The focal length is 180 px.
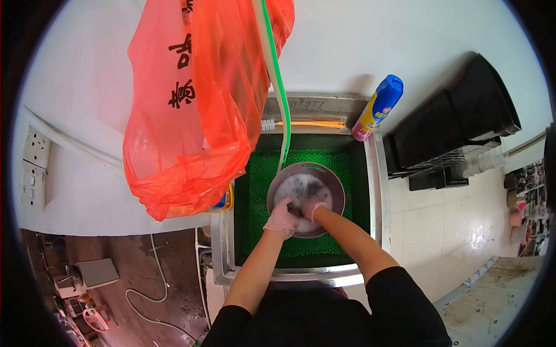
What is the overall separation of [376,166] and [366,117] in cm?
17.7

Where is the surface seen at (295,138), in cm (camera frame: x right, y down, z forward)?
(4.1, -11.6, 70.9)

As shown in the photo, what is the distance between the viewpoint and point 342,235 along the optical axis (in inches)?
14.47

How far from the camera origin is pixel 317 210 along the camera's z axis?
0.498 m

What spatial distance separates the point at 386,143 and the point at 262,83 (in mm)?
762

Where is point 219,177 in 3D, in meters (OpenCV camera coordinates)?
(-0.050, 0.007, 0.129)

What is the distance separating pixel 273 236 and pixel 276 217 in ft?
0.171

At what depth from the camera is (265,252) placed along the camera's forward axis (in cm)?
37.4

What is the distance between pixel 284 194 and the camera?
0.622 m

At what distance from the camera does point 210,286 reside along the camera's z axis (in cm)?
106.9

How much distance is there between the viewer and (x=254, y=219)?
2.415ft

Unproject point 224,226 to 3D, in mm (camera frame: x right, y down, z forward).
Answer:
(-192, 184, 521)

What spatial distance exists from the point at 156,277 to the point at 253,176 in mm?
1475

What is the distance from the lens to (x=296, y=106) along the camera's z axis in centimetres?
52.2

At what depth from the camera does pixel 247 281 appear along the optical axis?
31.0cm

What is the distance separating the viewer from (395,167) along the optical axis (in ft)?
2.458
